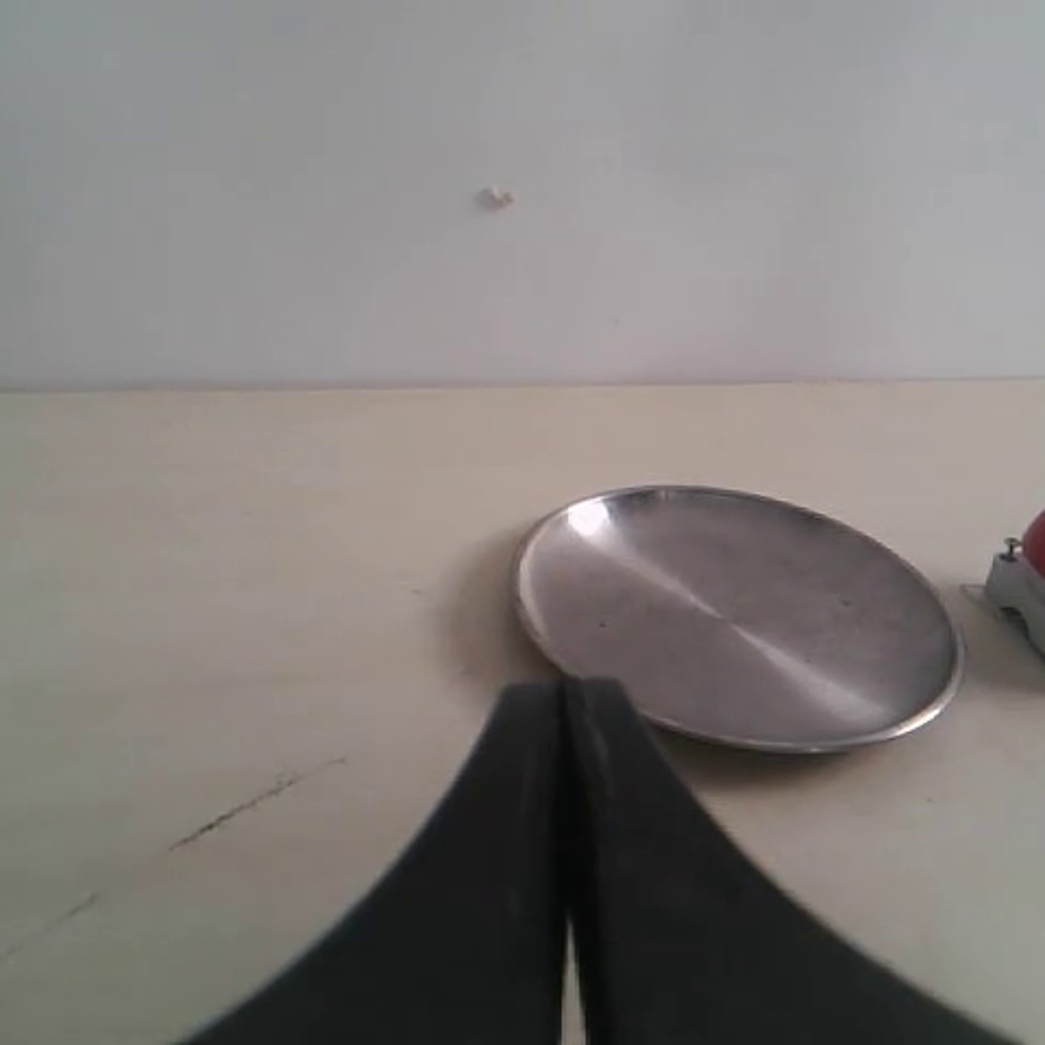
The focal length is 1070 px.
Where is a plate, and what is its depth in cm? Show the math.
Position in the image: (760, 625)
Opposite edges: (516, 559), (960, 680)
Size in pixels = √((960 - 516)² + (680 - 559)²) = 460 px
Actual size ≈ 19.8 cm
Depth = focal length × actual size / size in pixels = 1070 × 19.8 / 460 = 46.1 cm
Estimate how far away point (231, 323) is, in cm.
66.3
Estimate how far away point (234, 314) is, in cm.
66.0
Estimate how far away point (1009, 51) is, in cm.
68.0
